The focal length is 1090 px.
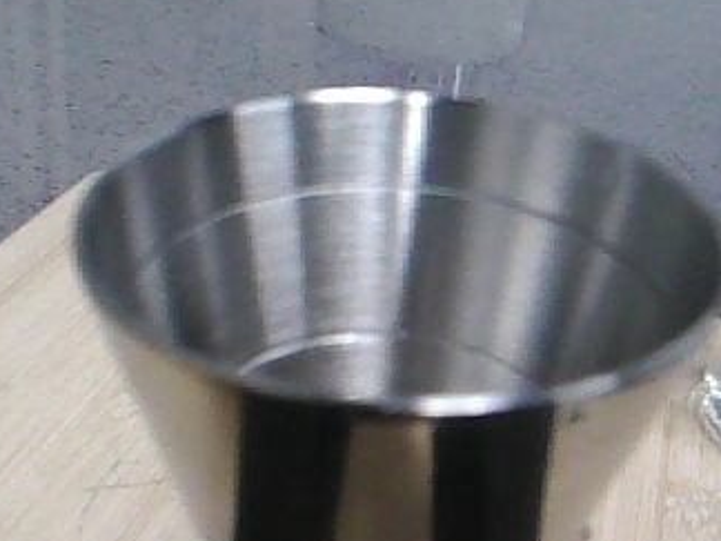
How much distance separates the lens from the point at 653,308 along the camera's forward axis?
0.091 meters

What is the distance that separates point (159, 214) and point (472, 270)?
1.21 inches

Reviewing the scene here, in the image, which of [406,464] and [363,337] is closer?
[406,464]

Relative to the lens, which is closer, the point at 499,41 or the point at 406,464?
the point at 406,464

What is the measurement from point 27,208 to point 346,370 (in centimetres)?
26.2

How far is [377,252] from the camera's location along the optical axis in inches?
4.22

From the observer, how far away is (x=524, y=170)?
10.1 cm

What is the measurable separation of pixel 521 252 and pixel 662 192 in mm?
16

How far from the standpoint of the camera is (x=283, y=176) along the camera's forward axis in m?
0.102

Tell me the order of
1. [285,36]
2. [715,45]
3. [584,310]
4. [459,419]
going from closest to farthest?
[459,419] → [584,310] → [285,36] → [715,45]

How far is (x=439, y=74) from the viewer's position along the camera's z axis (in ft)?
1.639

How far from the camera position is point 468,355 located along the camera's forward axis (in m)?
0.108

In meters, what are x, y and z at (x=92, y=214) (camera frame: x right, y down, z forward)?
(-0.021, -0.004, 0.086)

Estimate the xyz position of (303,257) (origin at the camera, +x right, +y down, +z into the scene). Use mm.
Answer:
(-5, -1, 105)

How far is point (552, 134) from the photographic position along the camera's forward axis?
0.098 metres

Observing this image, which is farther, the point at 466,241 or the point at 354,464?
the point at 466,241

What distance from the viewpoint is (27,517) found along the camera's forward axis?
0.687 feet

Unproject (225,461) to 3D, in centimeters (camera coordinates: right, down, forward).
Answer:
(-0.9, 1.2, 7.1)

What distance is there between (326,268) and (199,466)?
0.118ft

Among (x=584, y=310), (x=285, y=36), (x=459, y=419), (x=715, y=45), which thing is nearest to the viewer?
(x=459, y=419)

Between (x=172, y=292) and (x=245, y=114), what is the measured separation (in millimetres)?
17

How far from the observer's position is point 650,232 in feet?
0.300

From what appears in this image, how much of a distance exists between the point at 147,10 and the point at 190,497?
1.567ft
